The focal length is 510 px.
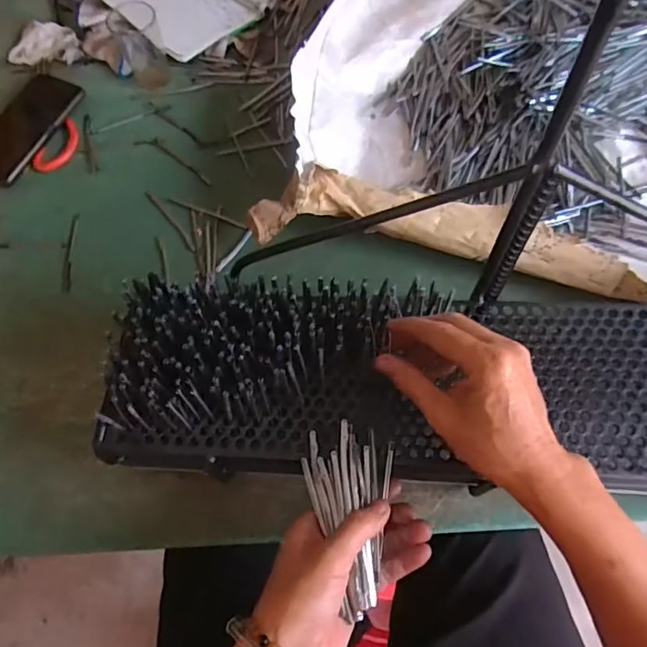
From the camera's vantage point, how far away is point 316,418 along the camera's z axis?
387 mm

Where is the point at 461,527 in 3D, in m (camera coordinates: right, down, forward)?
(0.116, 0.172, 0.424)

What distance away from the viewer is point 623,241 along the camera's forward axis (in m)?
0.527

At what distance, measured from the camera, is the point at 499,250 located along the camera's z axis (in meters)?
0.368

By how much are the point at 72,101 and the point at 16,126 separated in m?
0.073

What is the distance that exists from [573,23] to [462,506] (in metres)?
0.595

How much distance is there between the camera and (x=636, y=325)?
16.13 inches

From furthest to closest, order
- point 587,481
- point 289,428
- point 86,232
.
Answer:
1. point 86,232
2. point 289,428
3. point 587,481

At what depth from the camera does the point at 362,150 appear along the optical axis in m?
0.601

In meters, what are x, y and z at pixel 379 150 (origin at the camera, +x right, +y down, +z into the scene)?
(0.066, -0.204, 0.601)

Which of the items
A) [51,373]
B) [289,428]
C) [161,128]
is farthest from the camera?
[161,128]

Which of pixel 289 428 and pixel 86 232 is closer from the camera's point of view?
pixel 289 428

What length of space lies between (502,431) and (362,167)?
387 millimetres

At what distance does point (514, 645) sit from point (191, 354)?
35.0 cm

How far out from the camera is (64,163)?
0.622 m

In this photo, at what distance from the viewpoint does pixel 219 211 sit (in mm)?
578

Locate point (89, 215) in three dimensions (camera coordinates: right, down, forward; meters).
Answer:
(-0.272, -0.125, 0.589)

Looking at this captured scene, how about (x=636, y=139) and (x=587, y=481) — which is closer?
(x=587, y=481)

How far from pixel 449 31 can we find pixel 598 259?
15.28 inches

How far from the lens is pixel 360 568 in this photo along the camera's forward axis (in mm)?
330

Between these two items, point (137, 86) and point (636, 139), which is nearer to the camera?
point (636, 139)

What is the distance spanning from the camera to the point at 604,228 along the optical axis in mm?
532

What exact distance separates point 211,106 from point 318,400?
0.447 metres
